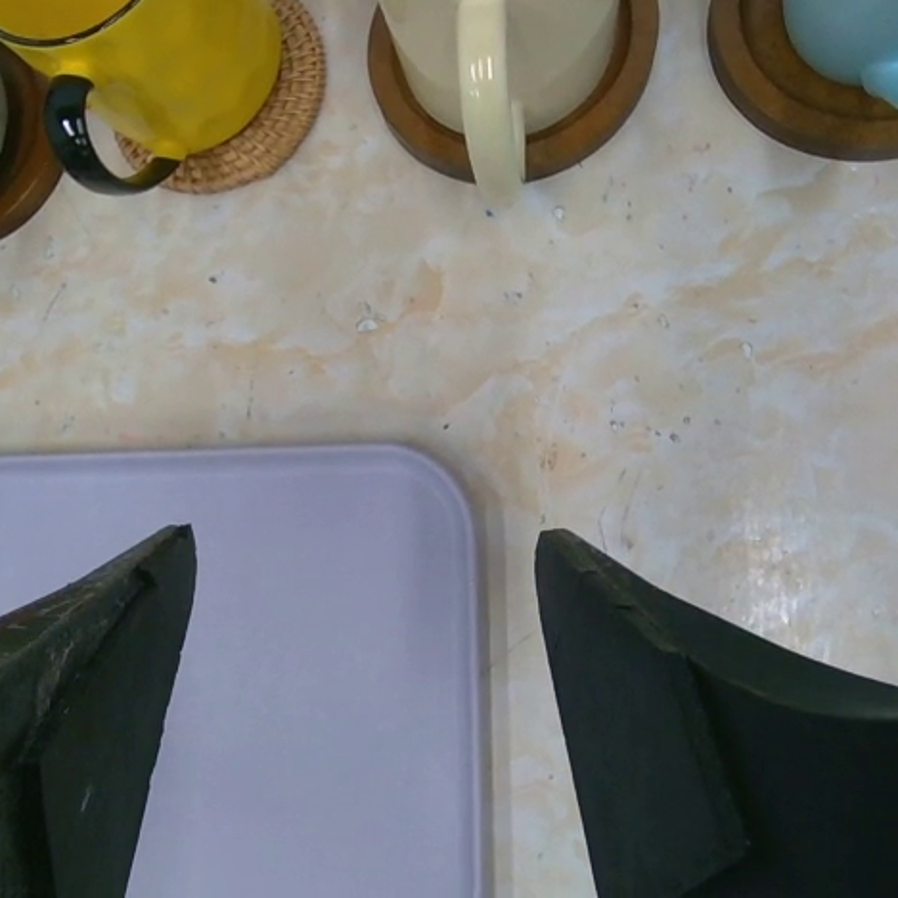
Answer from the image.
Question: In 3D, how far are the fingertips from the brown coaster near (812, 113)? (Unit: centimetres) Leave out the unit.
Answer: 22.8

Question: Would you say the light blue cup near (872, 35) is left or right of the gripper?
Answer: right

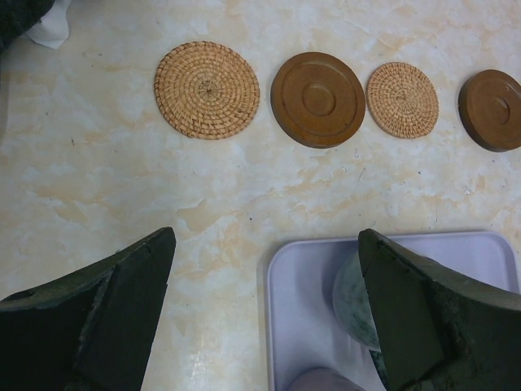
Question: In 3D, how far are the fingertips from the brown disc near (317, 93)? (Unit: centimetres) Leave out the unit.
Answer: 24.8

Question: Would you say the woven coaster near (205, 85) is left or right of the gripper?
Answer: left

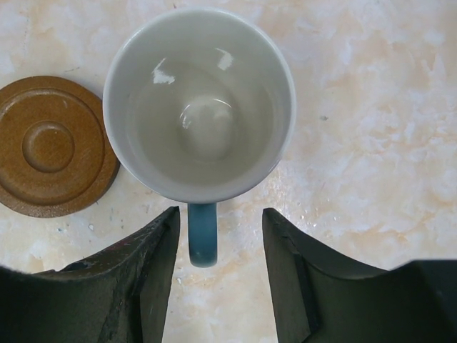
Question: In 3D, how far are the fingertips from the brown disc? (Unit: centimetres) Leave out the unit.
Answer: 14.9

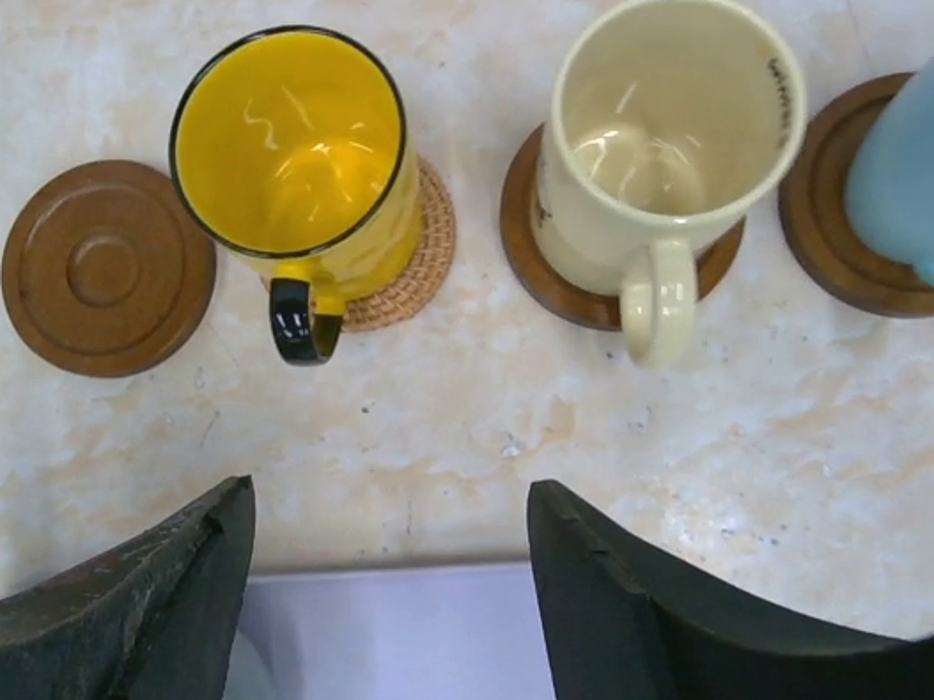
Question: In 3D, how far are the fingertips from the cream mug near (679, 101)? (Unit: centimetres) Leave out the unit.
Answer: 21.8

